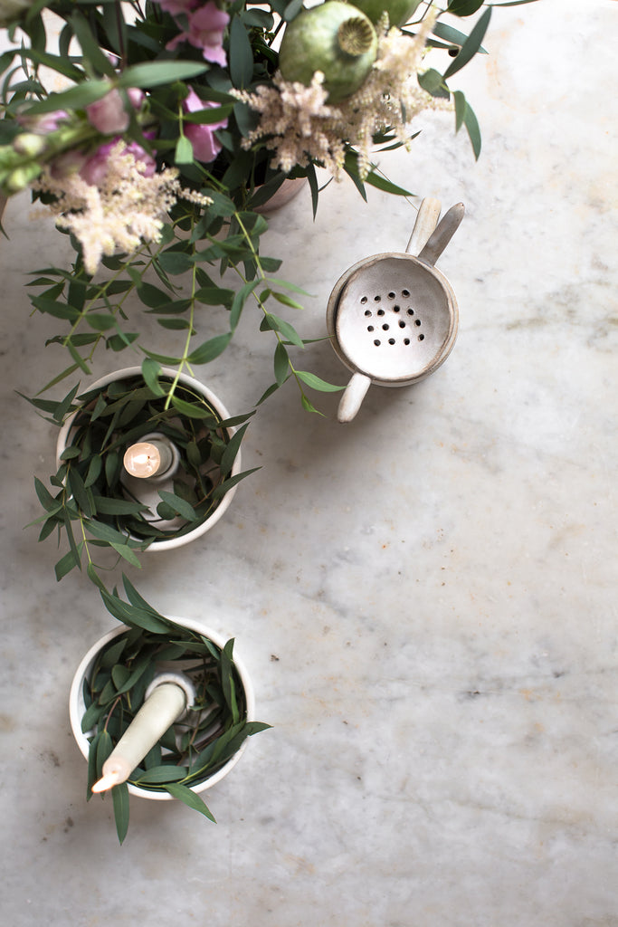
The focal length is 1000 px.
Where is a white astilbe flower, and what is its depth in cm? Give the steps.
Position in the image: (353, 115)
Edges: (243, 147), (420, 69)
Apparent size = √((420 - 243)² + (147 - 69)²) = 193 px
Actual size ≈ 9.9 cm
Distance = focal length · actual size / apparent size = 1000 · 9.9 / 193 = 51.3 cm
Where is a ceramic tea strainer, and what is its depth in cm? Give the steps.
Position in the image: (394, 310)
Edges: (345, 420), (458, 203)
Apparent size = √((458 - 345)² + (420 - 203)²) = 245 px
Actual size ≈ 16.7 cm
Distance = focal length · actual size / apparent size = 1000 · 16.7 / 245 = 68.2 cm
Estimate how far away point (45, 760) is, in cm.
75.6
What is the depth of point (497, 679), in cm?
75.0
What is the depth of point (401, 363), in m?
0.687
